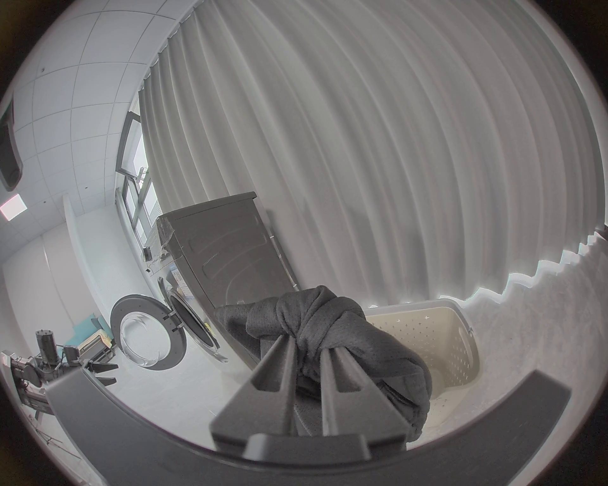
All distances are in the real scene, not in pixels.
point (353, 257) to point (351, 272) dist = 3.3 in
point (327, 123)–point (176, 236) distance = 25.9 in
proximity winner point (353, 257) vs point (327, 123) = point (327, 123)
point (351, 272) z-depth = 32.3 in
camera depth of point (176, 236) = 14.6 in
